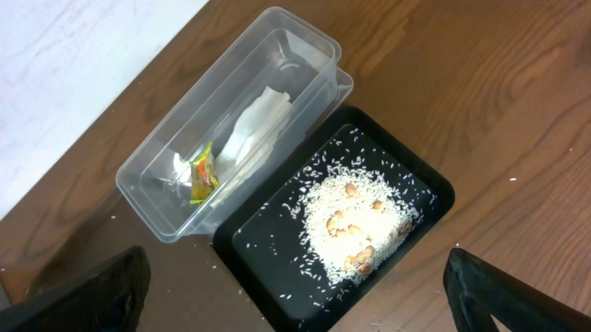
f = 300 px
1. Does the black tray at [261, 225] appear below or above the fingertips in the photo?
above
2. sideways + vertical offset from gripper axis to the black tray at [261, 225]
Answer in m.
0.046 m left, 0.186 m down
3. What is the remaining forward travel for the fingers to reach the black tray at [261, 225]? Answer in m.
0.281 m
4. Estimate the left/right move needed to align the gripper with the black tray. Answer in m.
0.046 m left
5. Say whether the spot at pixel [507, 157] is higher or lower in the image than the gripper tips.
higher
